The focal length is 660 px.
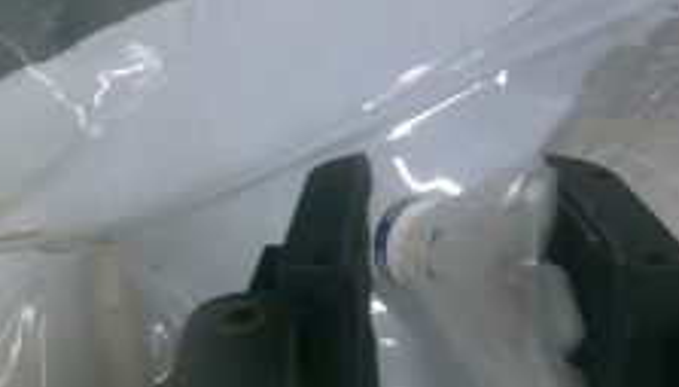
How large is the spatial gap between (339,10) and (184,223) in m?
0.096

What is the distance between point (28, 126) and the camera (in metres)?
0.258

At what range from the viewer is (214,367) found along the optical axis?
6.6 cm

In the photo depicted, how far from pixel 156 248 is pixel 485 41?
132 millimetres

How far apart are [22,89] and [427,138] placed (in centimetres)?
16.1

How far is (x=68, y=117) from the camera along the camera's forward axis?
25.5cm

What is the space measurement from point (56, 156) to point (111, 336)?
3.01 inches

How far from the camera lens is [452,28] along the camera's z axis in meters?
0.233

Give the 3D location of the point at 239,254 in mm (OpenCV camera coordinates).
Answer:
(-31, 19, 215)

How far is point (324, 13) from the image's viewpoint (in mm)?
247

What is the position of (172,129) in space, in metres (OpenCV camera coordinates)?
(-0.059, -0.023, 0.240)

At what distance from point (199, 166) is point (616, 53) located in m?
0.146

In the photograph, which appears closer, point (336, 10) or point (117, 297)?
point (117, 297)

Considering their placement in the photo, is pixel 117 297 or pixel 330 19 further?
pixel 330 19

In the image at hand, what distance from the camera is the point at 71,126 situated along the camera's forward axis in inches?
9.96

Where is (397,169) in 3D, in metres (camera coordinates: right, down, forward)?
(0.019, -0.008, 0.215)

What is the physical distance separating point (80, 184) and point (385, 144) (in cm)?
10.8

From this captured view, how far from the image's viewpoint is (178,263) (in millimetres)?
218

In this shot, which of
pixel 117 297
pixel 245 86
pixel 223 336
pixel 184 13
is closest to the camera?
pixel 223 336

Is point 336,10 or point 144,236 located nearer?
point 144,236

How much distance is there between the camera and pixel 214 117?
0.239m

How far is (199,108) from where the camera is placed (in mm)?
242

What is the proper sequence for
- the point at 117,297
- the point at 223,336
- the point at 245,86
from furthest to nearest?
the point at 245,86
the point at 117,297
the point at 223,336
